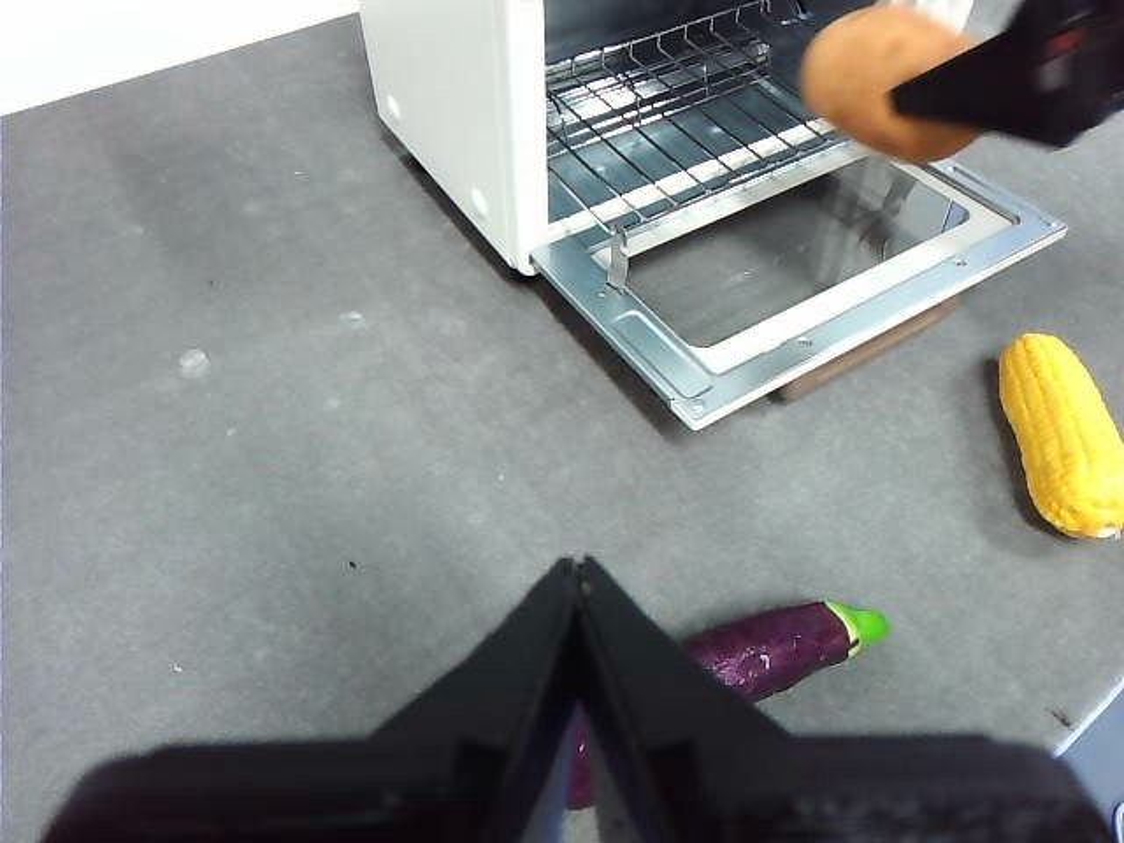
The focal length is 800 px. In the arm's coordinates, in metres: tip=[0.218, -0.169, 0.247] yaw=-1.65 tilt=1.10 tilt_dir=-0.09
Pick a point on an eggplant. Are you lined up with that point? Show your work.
Eggplant: pixel (759, 654)
Going straight down, the gripper lands: below the image
Gap right in the image ≈ 0.076 m
Gap up in the image ≈ 0.087 m
Image right, in the arm's axes = (cos(yaw), sin(yaw)) = (cos(-1.65), sin(-1.65)) = (-0.079, -0.997)
Image up, in the arm's axes = (-sin(yaw), cos(yaw)) = (0.997, -0.079)
Move = gap right * image right + gap up * image up = 0.076 * (-0.079, -0.997) + 0.087 * (0.997, -0.079) = (0.081, -0.083) m
Goal = tip + move = (0.218, -0.169) + (0.081, -0.083) = (0.299, -0.252) m
Distance to move = sqrt(0.081^2 + (-0.083)^2) = 0.116 m
Lined up (within 0.02 m)? 0.116 >= 0.02, so no
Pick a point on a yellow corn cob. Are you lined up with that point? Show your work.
Yellow corn cob: pixel (1072, 446)
Going straight down, the gripper lands: below the image
Gap right in the image ≈ 0.245 m
Gap up in the image ≈ 0.192 m
Image right, in the arm's axes = (cos(yaw), sin(yaw)) = (cos(-1.65), sin(-1.65)) = (-0.079, -0.997)
Image up, in the arm's axes = (-sin(yaw), cos(yaw)) = (0.997, -0.079)
Move = gap right * image right + gap up * image up = 0.245 * (-0.079, -0.997) + 0.192 * (0.997, -0.079) = (0.172, -0.259) m
Goal = tip + move = (0.218, -0.169) + (0.172, -0.259) = (0.390, -0.428) m
Distance to move = sqrt(0.172^2 + (-0.259)^2) = 0.311 m
Lined up (within 0.02 m)? 0.311 >= 0.02, so no
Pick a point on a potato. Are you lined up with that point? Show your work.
Potato: pixel (875, 48)
Going straight down, the gripper lands: below the image
Gap right in the image ≈ 0.135 m
Gap up in the image ≈ 0.303 m
Image right, in the arm's axes = (cos(yaw), sin(yaw)) = (cos(-1.65), sin(-1.65)) = (-0.079, -0.997)
Image up, in the arm's axes = (-sin(yaw), cos(yaw)) = (0.997, -0.079)
Move = gap right * image right + gap up * image up = 0.135 * (-0.079, -0.997) + 0.303 * (0.997, -0.079) = (0.291, -0.159) m
Goal = tip + move = (0.218, -0.169) + (0.291, -0.159) = (0.509, -0.328) m
Distance to move = sqrt(0.291^2 + (-0.159)^2) = 0.332 m
Lined up (within 0.02 m)? 0.332 >= 0.02, so no
